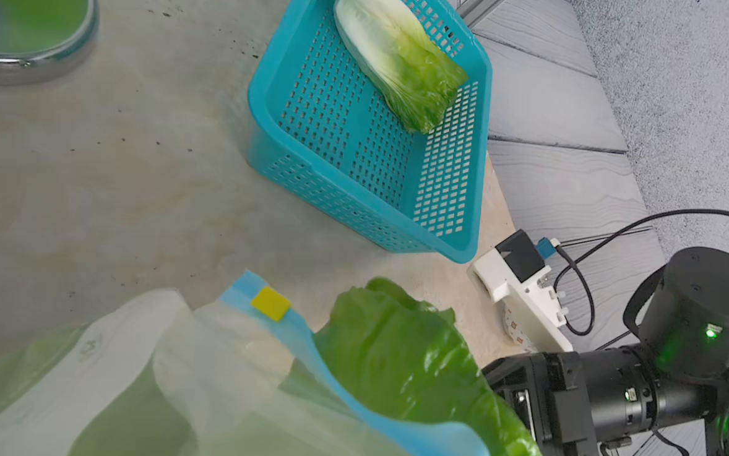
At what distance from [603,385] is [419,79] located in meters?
0.388

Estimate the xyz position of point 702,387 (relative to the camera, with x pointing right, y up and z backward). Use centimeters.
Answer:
(21.4, -9.5, -22.0)

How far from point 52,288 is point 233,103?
208 mm

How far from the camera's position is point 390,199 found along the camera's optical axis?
20.89 inches

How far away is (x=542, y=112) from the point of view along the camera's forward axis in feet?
2.196

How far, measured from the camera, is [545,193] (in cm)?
69.1

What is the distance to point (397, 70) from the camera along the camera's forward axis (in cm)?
51.2

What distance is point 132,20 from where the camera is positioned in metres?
0.419

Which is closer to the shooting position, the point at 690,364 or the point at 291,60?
the point at 690,364

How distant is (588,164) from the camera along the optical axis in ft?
2.086

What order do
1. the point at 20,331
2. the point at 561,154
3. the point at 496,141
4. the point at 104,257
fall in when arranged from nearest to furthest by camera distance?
the point at 20,331, the point at 104,257, the point at 561,154, the point at 496,141

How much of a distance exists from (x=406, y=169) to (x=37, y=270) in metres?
0.367

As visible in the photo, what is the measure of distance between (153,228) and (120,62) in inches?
5.27

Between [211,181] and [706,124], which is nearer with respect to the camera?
[211,181]

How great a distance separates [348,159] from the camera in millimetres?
510

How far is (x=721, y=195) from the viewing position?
20.37 inches

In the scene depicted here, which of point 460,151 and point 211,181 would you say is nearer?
point 211,181

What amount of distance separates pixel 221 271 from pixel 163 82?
6.41 inches

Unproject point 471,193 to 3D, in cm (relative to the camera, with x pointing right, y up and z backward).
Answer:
(12.7, 3.6, -47.1)

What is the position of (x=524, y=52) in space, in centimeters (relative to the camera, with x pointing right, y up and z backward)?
(27.3, 28.0, -67.2)

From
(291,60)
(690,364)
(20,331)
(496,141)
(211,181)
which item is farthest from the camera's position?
(496,141)

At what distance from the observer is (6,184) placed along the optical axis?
334 millimetres

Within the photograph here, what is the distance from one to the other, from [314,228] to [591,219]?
47.6cm
